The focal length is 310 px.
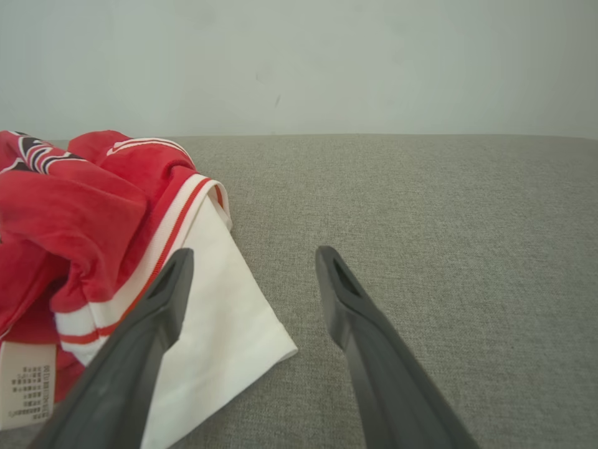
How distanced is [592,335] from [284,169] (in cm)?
23.4

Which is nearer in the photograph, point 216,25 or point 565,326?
point 565,326

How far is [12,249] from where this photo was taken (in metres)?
0.107

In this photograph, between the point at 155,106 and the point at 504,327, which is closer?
the point at 504,327

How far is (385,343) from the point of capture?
2.83 inches

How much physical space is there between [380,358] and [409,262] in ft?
0.447

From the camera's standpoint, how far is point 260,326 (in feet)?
0.504

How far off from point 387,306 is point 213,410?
0.103 m

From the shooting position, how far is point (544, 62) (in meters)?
0.452

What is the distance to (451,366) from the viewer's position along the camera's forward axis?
145 mm

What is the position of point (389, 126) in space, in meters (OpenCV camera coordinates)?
(0.145, -0.157, 0.520)

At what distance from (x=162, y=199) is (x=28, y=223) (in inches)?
2.58

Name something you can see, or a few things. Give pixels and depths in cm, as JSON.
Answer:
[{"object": "white care label", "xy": [25, 389], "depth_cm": 10.9}]

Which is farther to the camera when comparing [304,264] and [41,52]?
[41,52]

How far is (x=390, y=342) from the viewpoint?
0.072 meters

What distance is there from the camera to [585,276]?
19.0cm

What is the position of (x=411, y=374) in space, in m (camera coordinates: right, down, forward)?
(0.024, 0.032, 0.064)

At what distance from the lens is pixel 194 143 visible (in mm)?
360
